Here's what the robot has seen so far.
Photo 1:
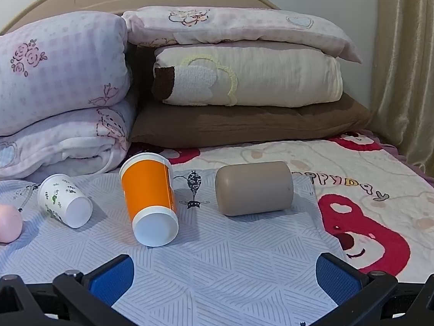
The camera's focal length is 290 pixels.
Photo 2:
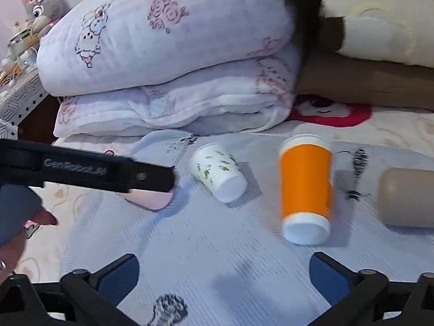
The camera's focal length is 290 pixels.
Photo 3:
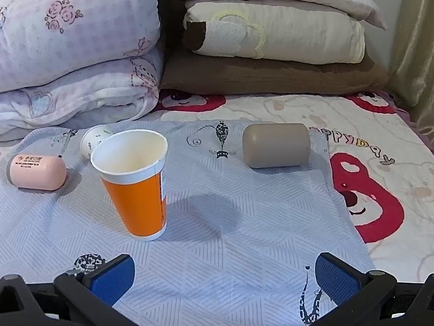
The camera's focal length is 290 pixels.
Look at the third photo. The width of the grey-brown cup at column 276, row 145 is 0.075m.
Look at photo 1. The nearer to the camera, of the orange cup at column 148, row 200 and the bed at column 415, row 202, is the orange cup.
